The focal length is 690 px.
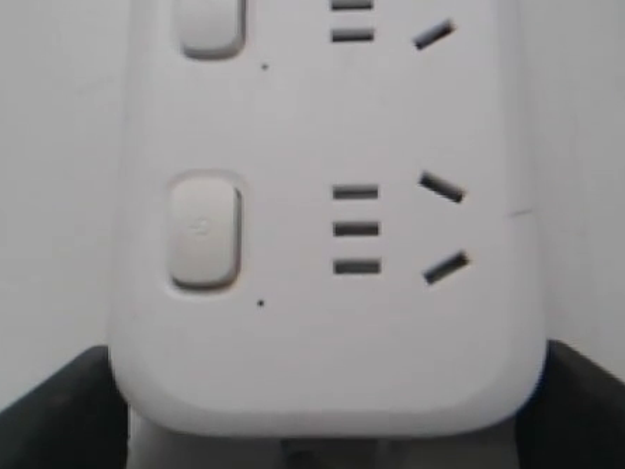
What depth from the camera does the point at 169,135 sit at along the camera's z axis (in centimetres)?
10.7

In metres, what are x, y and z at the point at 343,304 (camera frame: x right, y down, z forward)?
(0.004, 0.010, 0.098)

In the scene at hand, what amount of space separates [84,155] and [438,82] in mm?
80

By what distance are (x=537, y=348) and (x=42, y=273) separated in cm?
9.7

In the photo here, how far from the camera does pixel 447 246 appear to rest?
0.327ft

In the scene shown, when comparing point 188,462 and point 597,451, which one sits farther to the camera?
point 188,462

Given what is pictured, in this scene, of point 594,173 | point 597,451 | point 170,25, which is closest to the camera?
point 597,451

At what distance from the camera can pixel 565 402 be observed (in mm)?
101

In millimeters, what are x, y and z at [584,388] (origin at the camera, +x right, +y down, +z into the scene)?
(38, 21, 96)

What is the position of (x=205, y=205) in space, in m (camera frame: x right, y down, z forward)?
(-0.016, -0.004, 0.103)

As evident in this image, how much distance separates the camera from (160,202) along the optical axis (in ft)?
0.34

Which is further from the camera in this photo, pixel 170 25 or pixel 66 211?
pixel 66 211

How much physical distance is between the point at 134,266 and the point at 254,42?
4.0 centimetres

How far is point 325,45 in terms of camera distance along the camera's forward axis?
0.11 m

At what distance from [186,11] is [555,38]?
0.08m

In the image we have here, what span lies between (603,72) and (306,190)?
8.1 centimetres

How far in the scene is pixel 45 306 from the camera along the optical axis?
0.14 meters

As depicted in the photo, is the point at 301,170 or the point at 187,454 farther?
the point at 187,454

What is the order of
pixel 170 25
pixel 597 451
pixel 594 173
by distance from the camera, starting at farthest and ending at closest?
pixel 594 173 > pixel 170 25 > pixel 597 451

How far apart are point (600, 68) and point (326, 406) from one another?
98 millimetres

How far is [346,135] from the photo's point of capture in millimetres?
105

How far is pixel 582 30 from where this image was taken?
0.15 meters

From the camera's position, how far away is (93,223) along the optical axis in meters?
0.14
